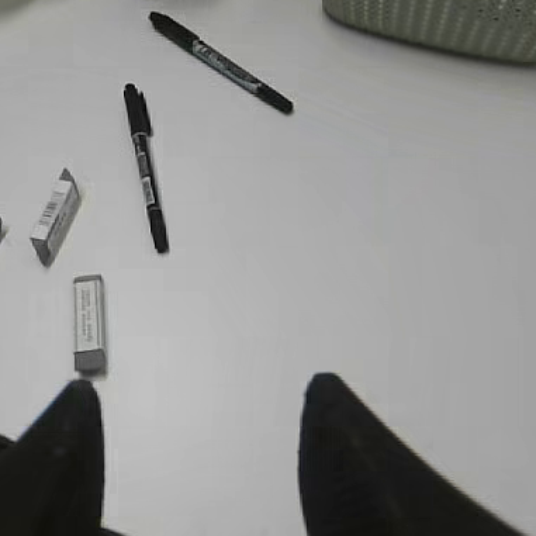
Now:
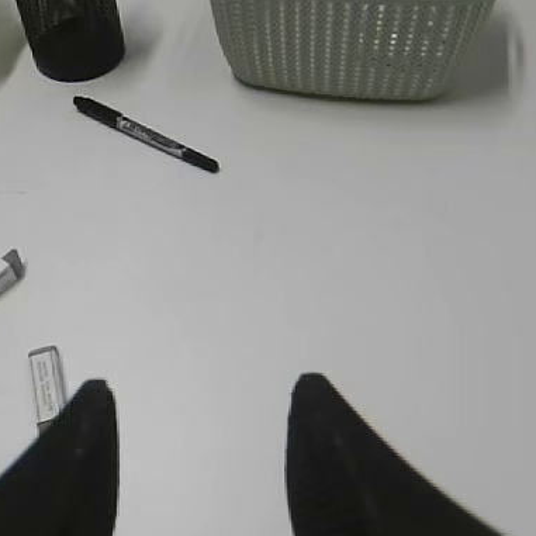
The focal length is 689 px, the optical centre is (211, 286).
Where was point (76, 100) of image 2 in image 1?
[153, 16]
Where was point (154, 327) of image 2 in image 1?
[204, 270]
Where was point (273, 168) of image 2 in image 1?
[351, 117]
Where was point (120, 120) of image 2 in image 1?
[196, 43]
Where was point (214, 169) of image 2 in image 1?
[288, 110]
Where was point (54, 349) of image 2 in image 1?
[99, 279]
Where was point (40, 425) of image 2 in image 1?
[76, 355]
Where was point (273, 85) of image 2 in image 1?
[365, 25]
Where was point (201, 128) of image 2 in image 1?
[281, 64]
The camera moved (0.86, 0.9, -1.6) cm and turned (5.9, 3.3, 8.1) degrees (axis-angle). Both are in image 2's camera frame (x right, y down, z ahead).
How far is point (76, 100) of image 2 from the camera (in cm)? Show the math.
Same point in image 1: (153, 16)
Lens distortion: small
Without the rotation = (153, 16) rotated by (-5.9, -3.3, -8.1) degrees = (84, 106)
Shift in x = 84 - 76 = 8 px, too small to triangulate
Depth by eye ≈ 53.0 cm
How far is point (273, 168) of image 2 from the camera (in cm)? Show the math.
Same point in image 1: (351, 117)
Lens distortion: small
Without the rotation = (351, 117) rotated by (-5.9, -3.3, -8.1) degrees = (288, 177)
Shift in x = 288 - 273 = 15 px
Pixels from centre = 288 - 211 = 77 px
Depth = (focal length * move right - pixels from centre * move ahead) / shift = (689 * 0.86 - 77 * (-1.6)) / 15 = (592.54 - (-123.2)) / 15 = 715.74 / 15 = 47.7 cm
